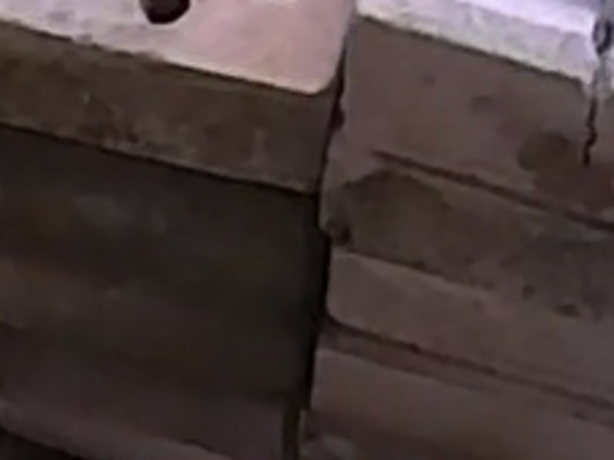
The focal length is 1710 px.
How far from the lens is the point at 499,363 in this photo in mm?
902

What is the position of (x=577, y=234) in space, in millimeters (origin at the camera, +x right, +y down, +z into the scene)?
(124, 2, 781)

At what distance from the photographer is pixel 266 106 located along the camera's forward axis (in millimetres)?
804

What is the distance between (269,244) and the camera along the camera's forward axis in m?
0.887

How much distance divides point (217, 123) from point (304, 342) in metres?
0.175

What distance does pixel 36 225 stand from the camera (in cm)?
93.2

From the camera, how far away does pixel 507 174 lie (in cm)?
76.2

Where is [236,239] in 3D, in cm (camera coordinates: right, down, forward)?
(-3.6, 0.5, 89.0)

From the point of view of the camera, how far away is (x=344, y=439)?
1.035 m

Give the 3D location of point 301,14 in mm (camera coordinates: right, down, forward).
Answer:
(-3, -103, 813)

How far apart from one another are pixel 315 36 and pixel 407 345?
197 millimetres

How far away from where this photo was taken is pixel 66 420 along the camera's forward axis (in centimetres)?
112.4

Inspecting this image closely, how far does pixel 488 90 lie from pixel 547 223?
95 millimetres

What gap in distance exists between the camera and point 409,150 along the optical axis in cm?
77.4

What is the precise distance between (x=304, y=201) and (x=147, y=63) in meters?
0.109

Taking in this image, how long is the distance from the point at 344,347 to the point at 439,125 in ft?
0.749

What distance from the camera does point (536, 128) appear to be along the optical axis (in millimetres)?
724

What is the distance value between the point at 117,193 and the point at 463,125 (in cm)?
22.6
